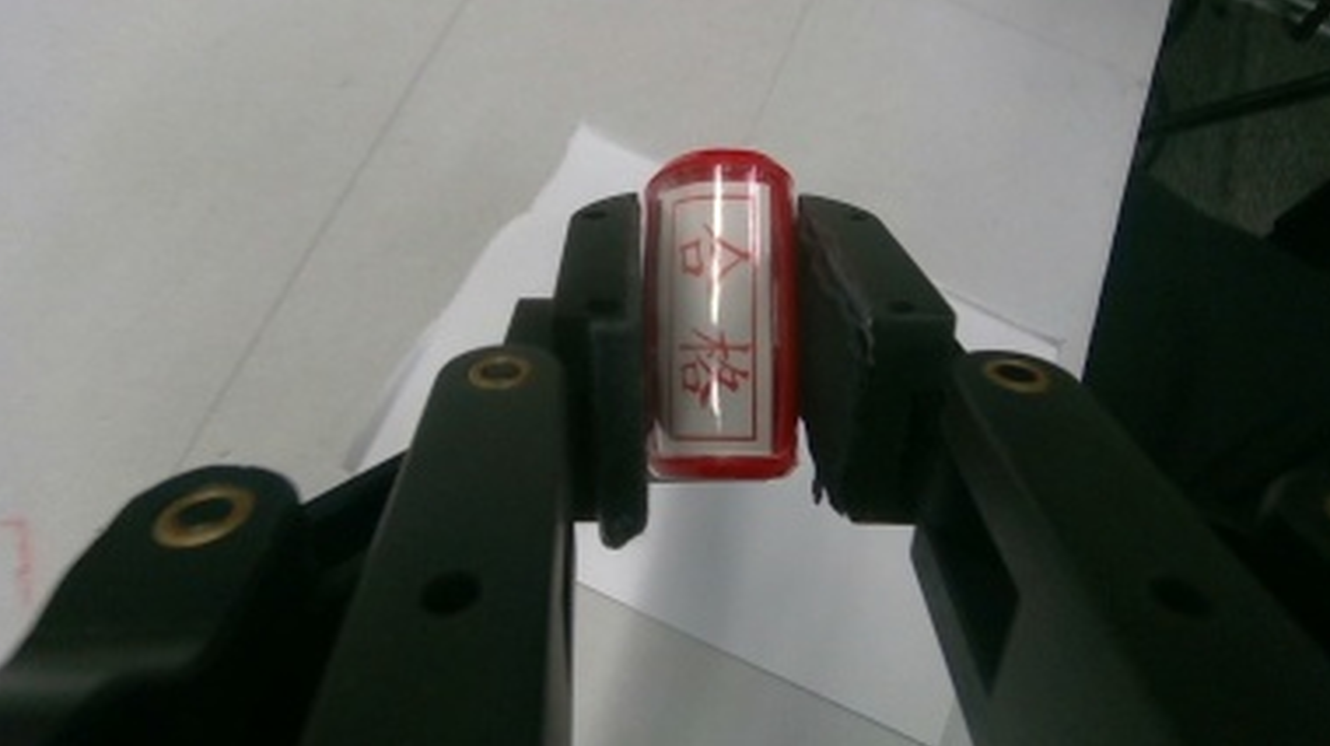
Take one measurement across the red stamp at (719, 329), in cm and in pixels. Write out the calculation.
Actual span ≈ 4.6 cm
Edges: (719, 148), (719, 478)
Span in pixels = 478 - 148 = 330 px
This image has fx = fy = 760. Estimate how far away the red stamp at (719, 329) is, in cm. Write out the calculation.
Depth = focal length * actual span / span in pixels = 760 * 4.6 / 330 = 10.6 cm
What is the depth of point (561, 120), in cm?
21.1
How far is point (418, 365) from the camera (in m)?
0.188
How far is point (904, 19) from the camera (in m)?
0.234
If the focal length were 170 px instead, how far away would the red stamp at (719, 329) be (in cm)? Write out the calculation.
Depth = focal length * actual span / span in pixels = 170 * 4.6 / 330 = 2.4 cm
